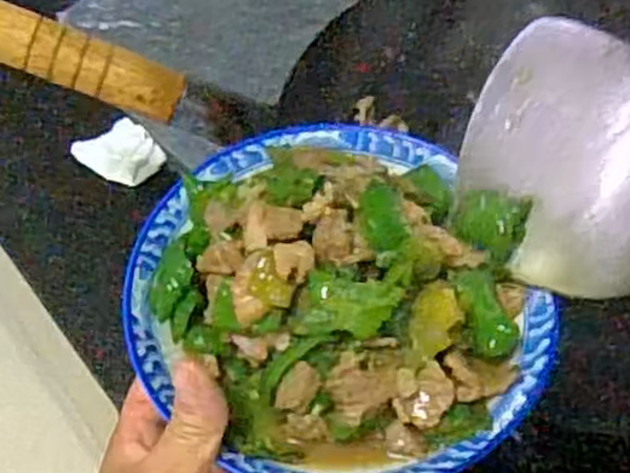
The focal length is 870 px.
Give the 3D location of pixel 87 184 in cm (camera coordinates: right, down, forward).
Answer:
(-18.3, -4.2, 68.1)

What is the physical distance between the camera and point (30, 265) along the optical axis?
66.3 centimetres

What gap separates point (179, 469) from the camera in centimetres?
31.5

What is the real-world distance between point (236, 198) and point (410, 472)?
13.6 centimetres

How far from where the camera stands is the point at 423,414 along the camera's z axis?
340mm

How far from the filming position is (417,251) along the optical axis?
0.348 meters

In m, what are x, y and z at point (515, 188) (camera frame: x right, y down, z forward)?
(0.081, -0.020, 0.366)

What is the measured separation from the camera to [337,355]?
0.337 meters

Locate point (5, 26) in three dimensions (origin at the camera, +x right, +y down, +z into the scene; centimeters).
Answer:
(-16.6, -11.3, 44.8)

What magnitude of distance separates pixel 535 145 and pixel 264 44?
459 millimetres

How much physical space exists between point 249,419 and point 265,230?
0.076 metres

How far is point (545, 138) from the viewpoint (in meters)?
0.357

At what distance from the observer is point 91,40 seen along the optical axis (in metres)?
0.468

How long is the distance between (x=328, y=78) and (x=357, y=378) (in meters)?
0.279

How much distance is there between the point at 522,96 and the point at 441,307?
92 millimetres

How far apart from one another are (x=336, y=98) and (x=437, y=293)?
0.246 metres

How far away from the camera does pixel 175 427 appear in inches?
12.55

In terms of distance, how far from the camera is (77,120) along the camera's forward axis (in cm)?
70.5
